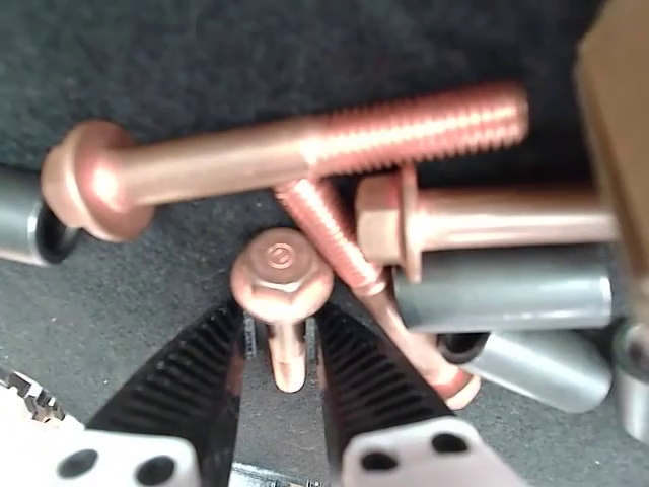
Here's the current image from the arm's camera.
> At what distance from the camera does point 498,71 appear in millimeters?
68
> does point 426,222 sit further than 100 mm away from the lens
No
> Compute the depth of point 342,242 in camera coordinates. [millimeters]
91
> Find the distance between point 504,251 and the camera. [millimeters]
84
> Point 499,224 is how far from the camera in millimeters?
76
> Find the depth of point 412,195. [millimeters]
77
